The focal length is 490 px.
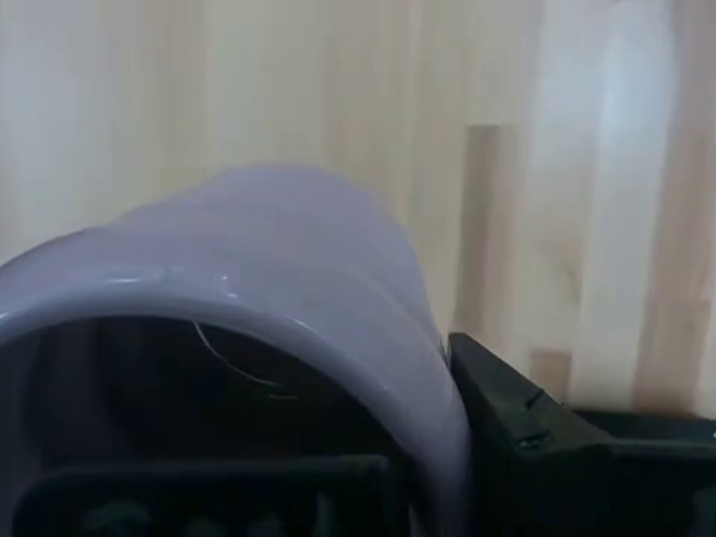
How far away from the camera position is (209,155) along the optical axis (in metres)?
0.211

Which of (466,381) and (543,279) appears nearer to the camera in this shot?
(466,381)

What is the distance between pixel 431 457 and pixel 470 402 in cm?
1.3

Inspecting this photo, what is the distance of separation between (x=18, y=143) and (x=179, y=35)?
0.092m

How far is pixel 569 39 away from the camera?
0.312 m

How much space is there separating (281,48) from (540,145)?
20.2 cm

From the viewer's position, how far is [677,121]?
309 mm

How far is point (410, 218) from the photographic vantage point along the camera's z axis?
1.140 ft

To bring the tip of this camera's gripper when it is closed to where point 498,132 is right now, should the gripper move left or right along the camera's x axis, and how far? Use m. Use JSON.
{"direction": "right", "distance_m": 0.083}

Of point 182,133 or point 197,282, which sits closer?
point 197,282

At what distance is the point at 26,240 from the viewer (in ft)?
0.761

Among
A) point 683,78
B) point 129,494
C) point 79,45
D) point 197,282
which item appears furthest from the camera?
point 683,78

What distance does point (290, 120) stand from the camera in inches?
7.97

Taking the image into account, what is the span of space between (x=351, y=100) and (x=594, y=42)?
16.5cm

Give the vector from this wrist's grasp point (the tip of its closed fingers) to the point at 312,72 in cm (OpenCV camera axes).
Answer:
(-3.2, -9.9, 8.9)

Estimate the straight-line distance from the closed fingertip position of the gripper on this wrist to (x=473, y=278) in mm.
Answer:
250

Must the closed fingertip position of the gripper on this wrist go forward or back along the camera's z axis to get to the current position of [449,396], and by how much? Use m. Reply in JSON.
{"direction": "back", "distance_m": 0.031}

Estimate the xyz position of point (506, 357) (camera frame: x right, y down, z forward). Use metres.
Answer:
(0.110, 0.066, 0.354)

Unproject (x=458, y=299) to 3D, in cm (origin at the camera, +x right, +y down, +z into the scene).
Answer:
(7.4, 2.2, 35.3)

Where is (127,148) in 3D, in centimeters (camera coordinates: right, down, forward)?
(-10.2, -5.3, 21.6)

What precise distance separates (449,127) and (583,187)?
0.331 ft

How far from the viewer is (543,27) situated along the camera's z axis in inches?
12.32

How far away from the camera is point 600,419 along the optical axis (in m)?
0.332

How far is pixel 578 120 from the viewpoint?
1.047ft

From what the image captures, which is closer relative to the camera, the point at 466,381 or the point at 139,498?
the point at 139,498

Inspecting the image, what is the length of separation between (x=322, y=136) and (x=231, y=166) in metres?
0.042

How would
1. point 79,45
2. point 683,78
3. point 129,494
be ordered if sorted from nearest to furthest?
1. point 129,494
2. point 79,45
3. point 683,78
